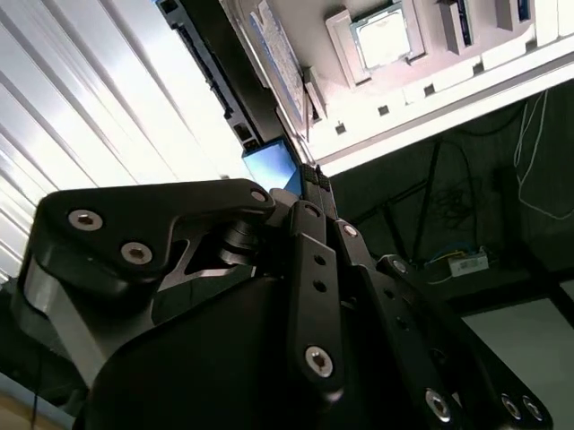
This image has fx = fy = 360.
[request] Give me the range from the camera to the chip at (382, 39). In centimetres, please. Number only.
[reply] 25.5
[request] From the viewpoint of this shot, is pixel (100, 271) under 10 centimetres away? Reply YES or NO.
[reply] YES
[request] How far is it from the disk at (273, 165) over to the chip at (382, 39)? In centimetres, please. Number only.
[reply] 15.9
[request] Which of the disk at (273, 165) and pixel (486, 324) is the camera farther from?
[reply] pixel (486, 324)
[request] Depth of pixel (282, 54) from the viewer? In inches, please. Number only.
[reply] 8.4
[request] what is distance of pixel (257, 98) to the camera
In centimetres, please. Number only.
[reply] 14.7
